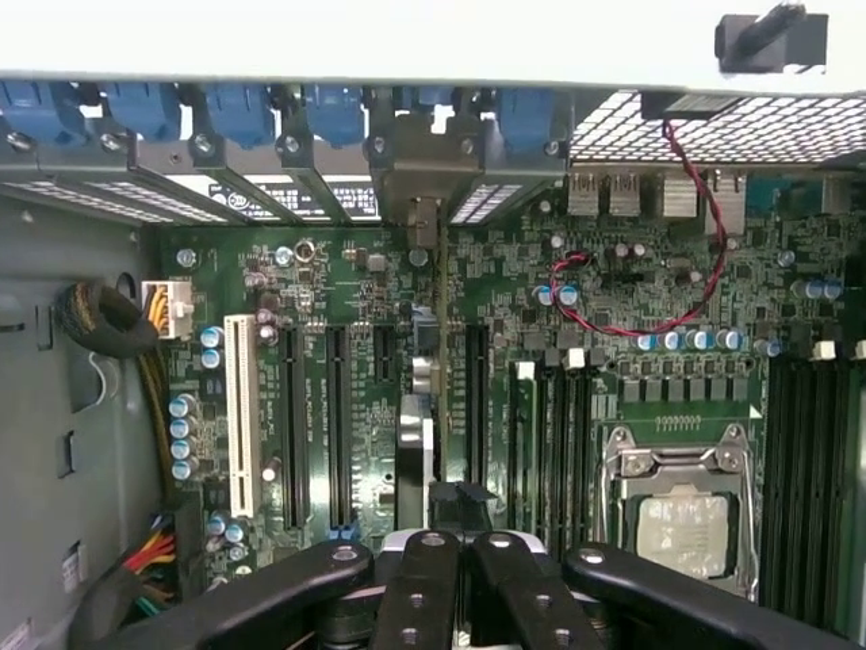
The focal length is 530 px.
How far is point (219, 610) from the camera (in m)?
0.082
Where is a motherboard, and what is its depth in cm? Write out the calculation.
Pixel: (344, 348)
Edges: (169, 370), (771, 389)
Apparent size = √((771 - 169)² + (389 - 370)²) = 602 px
True size ≈ 27.6 cm
Distance = focal length · true size / apparent size = 530 · 27.6 / 602 = 24.3 cm
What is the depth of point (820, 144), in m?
0.177
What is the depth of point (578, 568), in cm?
9.7
